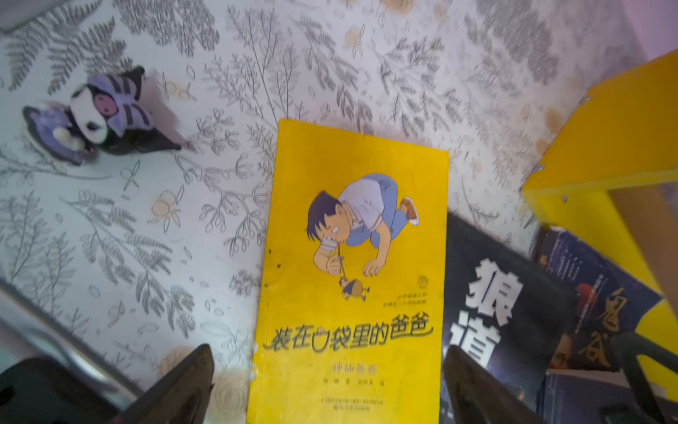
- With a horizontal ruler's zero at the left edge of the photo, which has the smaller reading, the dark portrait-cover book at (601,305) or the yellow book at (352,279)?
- The yellow book.
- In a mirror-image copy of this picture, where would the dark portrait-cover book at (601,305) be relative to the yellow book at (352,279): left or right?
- Left.
